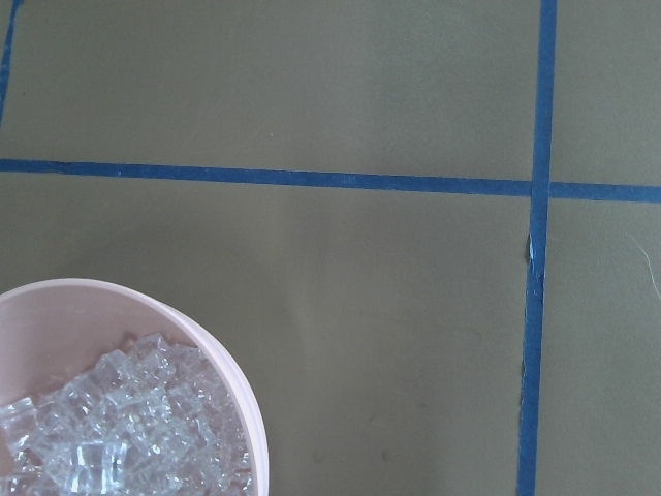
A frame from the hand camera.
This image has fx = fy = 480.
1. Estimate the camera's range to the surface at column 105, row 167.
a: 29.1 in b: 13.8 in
b
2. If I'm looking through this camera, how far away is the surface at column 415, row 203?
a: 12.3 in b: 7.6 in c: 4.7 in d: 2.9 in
a
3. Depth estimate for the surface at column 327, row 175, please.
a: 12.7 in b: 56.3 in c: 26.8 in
a
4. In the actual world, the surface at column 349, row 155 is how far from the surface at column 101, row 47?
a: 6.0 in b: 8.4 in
b
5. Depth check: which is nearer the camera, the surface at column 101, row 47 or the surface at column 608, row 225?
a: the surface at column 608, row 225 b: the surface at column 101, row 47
a
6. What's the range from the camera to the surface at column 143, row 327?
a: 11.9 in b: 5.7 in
a
